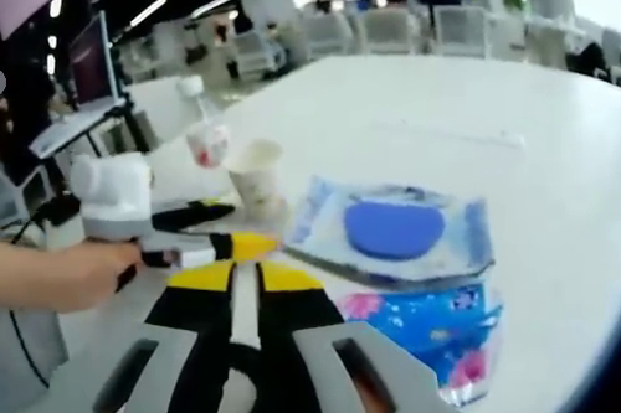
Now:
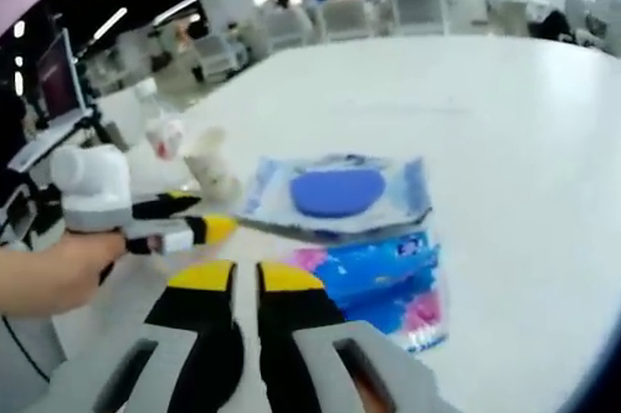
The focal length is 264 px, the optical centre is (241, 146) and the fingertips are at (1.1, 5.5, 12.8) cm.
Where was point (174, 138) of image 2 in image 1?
[219, 146]
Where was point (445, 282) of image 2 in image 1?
[499, 342]
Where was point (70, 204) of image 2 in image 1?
[86, 211]
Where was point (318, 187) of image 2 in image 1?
[375, 221]
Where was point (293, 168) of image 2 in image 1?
[348, 194]
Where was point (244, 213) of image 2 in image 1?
[291, 242]
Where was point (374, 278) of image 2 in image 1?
[430, 332]
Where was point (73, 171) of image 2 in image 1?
[90, 181]
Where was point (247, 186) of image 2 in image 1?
[297, 209]
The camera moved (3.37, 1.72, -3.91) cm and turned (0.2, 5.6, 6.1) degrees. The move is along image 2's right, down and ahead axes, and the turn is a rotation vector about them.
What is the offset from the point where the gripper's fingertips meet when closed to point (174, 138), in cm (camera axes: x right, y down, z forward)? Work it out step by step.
Match in image 1: (219, 146)
Lens distortion: small
With the camera's turn undone = (219, 146) rotated by (-0.2, -5.6, -6.1) degrees = (193, 151)
Parallax in x = 193 - 174 = 19 px
Pixels from centre = 193 - 241 = -48 px
Depth = (focal length × move right - pixels from centre × move ahead) / parallax = (264 × 3.37 - (-48) × (-3.91)) / 19 = (889.68 - 187.68) / 19 = 702 / 19 = 36.9 cm
Right of the camera ≈ -9.5 cm
Down from the camera ≈ -1.2 cm
Offset = (right, down, depth) - fingertips = (-9.5, -1.2, 36.9) - (1.1, 5.5, 12.8) = (-10.6, -6.7, 24.1) cm
Would closing now pinch that exact spot? no
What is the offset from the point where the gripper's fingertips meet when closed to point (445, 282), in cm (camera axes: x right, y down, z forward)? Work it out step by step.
Match in image 1: (499, 342)
Lens distortion: too large to triangulate
Estimated depth ≈ 14.1 cm
Right of the camera ≈ 16.3 cm
Down from the camera ≈ 10.9 cm
Offset = (right, down, depth) - fingertips = (16.3, 10.9, 14.1) - (1.1, 5.5, 12.8) = (15.2, 5.4, 1.3) cm
Would closing now pinch that exact spot? no
